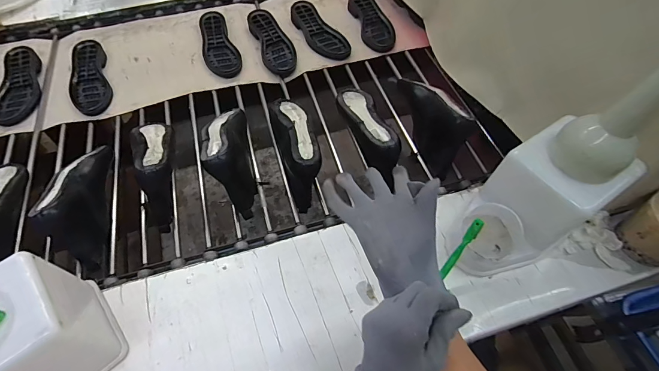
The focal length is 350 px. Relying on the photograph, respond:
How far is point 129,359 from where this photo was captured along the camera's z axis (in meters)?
0.487

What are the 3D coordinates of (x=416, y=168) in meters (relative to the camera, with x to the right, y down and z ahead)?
(0.181, -0.037, 0.746)

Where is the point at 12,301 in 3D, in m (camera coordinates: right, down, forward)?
(-0.355, 0.129, 0.371)

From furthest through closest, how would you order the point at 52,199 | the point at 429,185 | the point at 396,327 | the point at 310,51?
1. the point at 310,51
2. the point at 52,199
3. the point at 429,185
4. the point at 396,327

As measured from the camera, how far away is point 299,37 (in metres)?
0.944

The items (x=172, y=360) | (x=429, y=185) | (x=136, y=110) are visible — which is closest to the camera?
(x=429, y=185)

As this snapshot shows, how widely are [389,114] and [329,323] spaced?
19.74 inches

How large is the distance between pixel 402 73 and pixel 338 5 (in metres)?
0.317

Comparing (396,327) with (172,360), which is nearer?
(396,327)

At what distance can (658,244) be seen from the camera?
0.560 metres

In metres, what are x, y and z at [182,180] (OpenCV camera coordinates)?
(-0.378, -0.013, 0.871)

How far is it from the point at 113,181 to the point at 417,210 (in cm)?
60.9

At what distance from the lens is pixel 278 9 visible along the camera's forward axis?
3.336 feet

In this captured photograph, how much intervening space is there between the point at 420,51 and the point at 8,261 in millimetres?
934

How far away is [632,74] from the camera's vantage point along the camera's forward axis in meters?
0.545

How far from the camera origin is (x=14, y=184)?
614 millimetres

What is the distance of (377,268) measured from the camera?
15.21 inches

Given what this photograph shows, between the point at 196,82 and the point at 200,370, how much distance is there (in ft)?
2.119

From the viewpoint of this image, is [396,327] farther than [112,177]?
No

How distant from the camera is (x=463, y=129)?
0.761m

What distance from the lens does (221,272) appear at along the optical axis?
56.0 cm

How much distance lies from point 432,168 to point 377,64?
33.9 centimetres
